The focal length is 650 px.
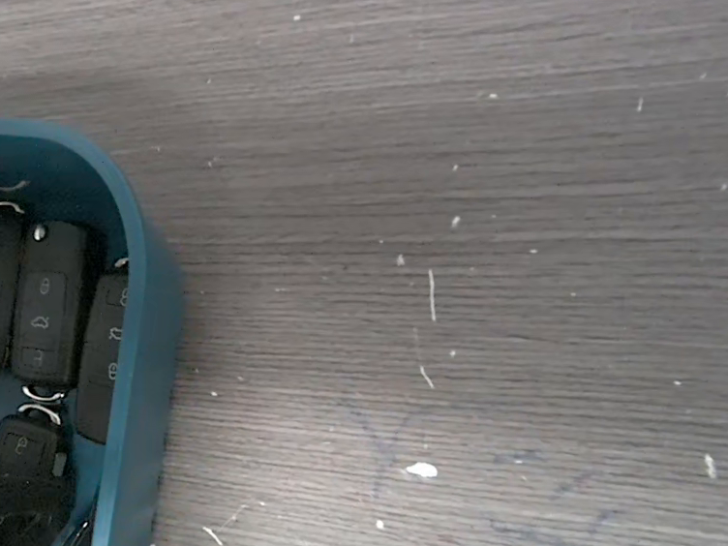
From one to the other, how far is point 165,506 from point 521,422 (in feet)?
0.435

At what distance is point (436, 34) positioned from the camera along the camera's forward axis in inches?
10.14

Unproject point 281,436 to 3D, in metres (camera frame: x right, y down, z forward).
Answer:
(-0.031, 0.057, 0.237)

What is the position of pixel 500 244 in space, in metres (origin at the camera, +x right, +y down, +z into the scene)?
(0.042, -0.007, 0.241)

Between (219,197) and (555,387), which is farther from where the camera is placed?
(219,197)

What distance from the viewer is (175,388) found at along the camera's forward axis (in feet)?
0.806

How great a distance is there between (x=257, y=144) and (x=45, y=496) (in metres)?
0.147

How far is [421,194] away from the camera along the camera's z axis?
9.74 inches

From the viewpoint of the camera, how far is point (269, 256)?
0.823ft

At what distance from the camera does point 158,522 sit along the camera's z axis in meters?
0.237

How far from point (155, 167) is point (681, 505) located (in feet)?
0.704

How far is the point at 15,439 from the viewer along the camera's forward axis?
0.738 feet

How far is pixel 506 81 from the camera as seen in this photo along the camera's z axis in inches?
9.86

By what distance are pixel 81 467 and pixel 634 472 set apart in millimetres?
195

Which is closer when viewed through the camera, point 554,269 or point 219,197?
point 554,269

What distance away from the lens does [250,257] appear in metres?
0.252

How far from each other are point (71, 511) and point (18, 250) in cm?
10.0

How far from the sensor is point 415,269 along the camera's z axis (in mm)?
242

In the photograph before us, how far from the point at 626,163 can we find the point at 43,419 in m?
0.222

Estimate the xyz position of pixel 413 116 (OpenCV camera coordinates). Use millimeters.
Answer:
(14, -50, 253)
